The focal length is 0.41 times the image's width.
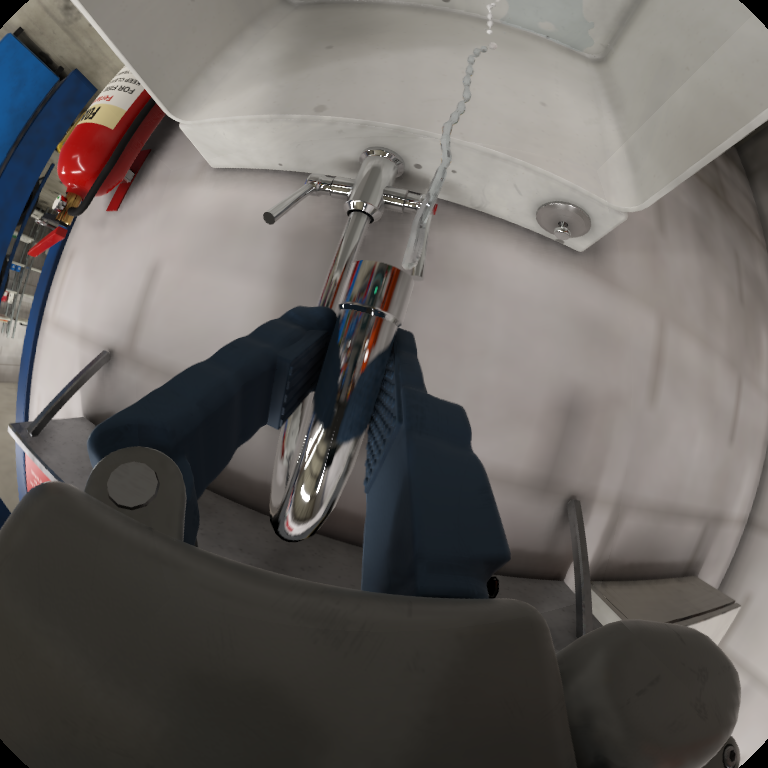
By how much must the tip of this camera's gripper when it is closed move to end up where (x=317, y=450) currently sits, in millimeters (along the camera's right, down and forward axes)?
(-22, 36, -35)

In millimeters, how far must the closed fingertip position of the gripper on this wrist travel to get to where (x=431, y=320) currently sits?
220

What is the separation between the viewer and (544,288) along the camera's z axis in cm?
34.6

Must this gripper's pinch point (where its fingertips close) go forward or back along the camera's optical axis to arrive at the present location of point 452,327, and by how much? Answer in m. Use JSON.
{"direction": "forward", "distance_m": 0.204}

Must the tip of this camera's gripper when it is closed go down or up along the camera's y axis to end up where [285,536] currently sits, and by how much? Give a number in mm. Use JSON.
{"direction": "down", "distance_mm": 90}

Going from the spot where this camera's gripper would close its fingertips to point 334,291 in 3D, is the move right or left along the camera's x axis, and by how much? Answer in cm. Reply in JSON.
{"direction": "left", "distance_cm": 4.5}

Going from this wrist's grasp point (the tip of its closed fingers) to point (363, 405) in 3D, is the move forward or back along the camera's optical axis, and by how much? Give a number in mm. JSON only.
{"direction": "back", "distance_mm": 34}

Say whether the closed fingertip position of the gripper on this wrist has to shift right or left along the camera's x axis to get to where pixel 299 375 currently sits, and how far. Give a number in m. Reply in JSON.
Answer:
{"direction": "left", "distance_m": 0.026}

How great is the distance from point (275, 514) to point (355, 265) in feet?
0.41

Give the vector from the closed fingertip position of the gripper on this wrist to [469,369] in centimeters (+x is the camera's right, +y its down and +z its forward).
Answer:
(9.8, -0.4, 20.3)

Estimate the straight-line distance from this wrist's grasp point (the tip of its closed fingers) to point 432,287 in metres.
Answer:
0.23

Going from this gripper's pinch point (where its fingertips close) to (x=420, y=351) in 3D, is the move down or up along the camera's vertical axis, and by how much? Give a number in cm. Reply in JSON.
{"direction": "up", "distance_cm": 2.4}

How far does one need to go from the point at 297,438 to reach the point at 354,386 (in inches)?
7.03

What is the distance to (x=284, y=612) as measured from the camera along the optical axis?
0.086 feet

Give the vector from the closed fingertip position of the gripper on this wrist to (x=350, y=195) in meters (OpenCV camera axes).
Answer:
(-0.033, -0.182, 0.140)

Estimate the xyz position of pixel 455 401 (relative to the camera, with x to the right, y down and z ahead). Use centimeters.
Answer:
(8.0, 2.0, 34.7)

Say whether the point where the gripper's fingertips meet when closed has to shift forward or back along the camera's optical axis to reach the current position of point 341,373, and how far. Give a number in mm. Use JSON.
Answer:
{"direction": "back", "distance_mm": 37}

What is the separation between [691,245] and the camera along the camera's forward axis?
340 mm

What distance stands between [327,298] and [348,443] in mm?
207

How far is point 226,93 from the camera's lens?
23.8cm
